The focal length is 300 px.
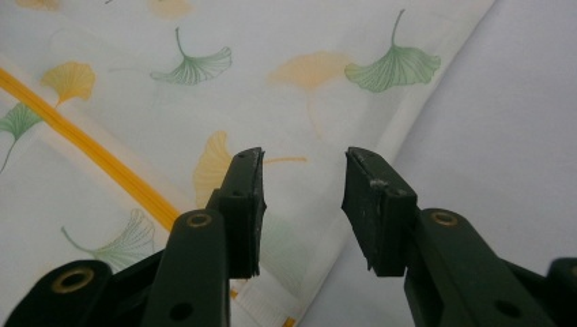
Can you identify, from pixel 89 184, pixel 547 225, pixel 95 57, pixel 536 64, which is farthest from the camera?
pixel 95 57

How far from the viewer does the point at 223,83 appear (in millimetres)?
194

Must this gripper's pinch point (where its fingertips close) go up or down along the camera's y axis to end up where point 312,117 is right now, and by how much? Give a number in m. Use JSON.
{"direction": "up", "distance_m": 0.033}

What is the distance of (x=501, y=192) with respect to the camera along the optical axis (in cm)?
14.1

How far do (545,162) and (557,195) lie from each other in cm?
1.6

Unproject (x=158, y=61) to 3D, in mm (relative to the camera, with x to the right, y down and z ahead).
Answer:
(-93, -73, 212)

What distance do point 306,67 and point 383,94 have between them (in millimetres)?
51

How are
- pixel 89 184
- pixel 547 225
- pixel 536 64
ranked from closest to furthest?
pixel 547 225 → pixel 536 64 → pixel 89 184

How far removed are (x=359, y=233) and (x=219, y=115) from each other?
0.127 metres

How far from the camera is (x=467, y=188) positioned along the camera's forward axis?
0.473ft

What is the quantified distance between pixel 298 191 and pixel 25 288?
0.543 feet

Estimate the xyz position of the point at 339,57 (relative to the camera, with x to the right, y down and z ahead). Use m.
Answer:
(0.032, -0.066, 0.186)

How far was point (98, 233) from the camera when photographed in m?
0.170

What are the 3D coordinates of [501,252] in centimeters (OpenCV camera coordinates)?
(9.6, 4.0, 13.1)

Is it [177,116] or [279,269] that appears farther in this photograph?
[177,116]

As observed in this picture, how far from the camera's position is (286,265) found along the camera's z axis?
0.146 m

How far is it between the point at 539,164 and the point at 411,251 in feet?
0.387

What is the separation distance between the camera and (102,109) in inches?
8.01

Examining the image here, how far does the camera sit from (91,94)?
0.211 meters

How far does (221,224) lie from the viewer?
0.232 feet

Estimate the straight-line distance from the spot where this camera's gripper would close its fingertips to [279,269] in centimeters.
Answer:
5.8

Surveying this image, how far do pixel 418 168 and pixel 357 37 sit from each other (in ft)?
0.308

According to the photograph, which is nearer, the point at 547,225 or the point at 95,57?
the point at 547,225

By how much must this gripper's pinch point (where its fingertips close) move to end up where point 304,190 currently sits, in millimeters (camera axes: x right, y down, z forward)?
(0, 8, 46)

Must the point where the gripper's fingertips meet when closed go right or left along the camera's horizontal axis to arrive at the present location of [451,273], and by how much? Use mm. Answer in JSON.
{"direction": "right", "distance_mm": 21}

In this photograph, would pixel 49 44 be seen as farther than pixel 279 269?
Yes

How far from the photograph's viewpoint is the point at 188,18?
0.733 feet
